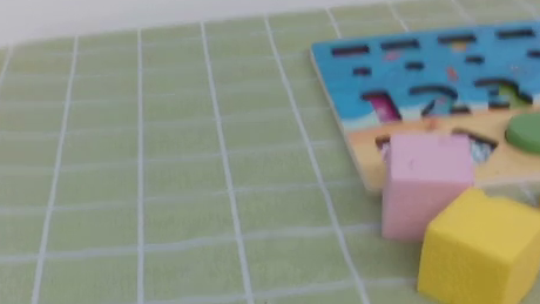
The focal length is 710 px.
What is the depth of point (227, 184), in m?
0.388
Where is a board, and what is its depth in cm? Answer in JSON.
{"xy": [464, 80], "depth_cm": 45.0}
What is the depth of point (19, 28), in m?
0.577
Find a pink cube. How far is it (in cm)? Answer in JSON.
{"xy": [430, 166], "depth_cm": 32.0}
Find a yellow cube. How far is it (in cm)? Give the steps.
Position in the image: (484, 245)
Opposite edges: (425, 237), (537, 274)
Span in the image = √((537 - 425)² + (274 - 237)²) = 118 px
True span ≈ 5.0 cm
Depth = focal length × true span / span in the image = 710 × 5.0 / 118 = 30.1 cm
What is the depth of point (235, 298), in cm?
31.5
